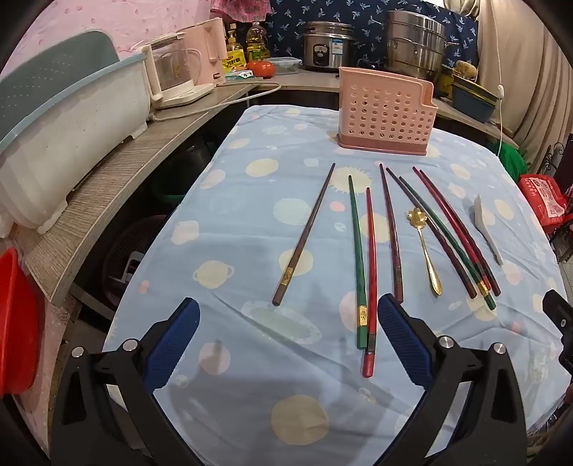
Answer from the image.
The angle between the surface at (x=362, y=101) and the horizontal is 90 deg.
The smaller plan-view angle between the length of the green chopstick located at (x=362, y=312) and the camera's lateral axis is 86 deg.
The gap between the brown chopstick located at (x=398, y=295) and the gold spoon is 18 millimeters.
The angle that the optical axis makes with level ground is 50 deg.
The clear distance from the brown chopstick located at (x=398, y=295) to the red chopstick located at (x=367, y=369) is 18 millimeters.
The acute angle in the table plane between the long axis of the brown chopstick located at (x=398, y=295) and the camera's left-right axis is 79 deg.
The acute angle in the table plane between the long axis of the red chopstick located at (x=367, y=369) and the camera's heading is 11 deg.
